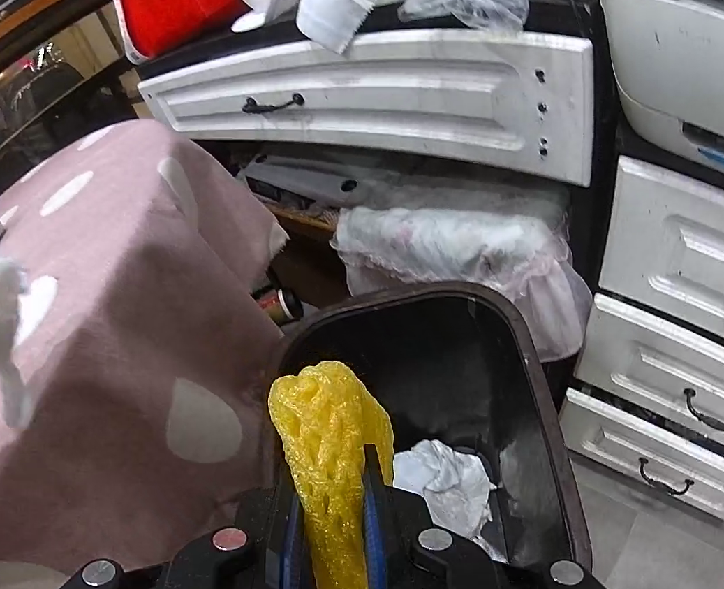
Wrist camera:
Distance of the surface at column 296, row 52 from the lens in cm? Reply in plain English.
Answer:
44.1 centimetres or so.
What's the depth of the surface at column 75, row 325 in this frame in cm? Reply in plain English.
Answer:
Close to 17.8 centimetres.
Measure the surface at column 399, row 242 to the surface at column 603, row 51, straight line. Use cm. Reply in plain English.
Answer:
Approximately 34.9 centimetres.
